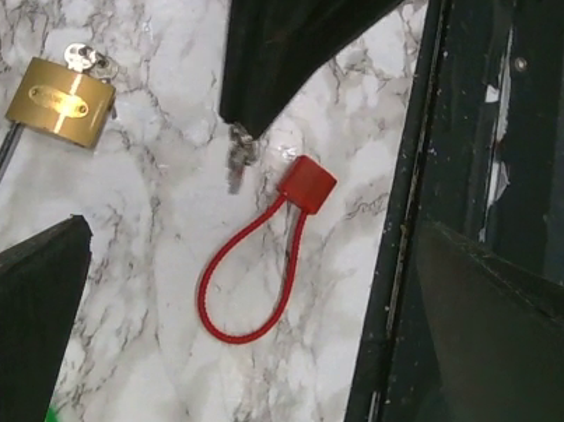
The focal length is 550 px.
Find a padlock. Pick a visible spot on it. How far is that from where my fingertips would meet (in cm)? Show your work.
Where the fingertips would meet: pixel (253, 237), depth ≈ 14.9 cm
Padlock: pixel (63, 102), depth ≈ 35.4 cm
Forward = object depth − fingertip depth = 35.4 − 14.9 = 20.5 cm
Right of the fingertips ≈ -13.2 cm
Down from the fingertips ≈ -6.2 cm
Straight-line distance = √(forward² + right² + down²) = √(20.5² + (-13.2)² + (-6.2)²) = 25.2 cm
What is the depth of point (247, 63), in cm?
14.5
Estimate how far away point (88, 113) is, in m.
0.359
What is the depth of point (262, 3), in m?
0.134
